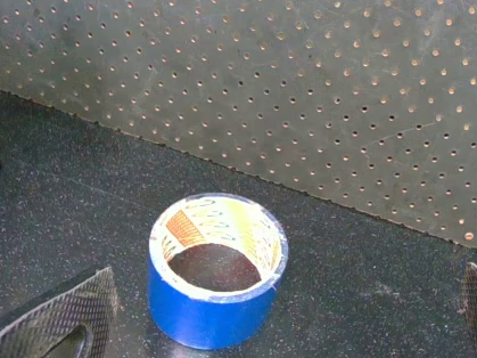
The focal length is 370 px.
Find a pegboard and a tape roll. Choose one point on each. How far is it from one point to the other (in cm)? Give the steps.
Pegboard: at (432, 95), depth ≈ 32.0 cm
Tape roll: at (208, 318), depth ≈ 21.3 cm
Offset in the image plane ≈ 22.3 cm
Depth offset = 32.0 - 21.3 = 10.7 cm
Total distance = √(offset in the image plane² + depth offset²) = √(22.3² + 10.7²) = 24.7 cm
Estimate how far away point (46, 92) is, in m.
0.393
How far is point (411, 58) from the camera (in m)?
0.310
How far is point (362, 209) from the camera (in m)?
0.376
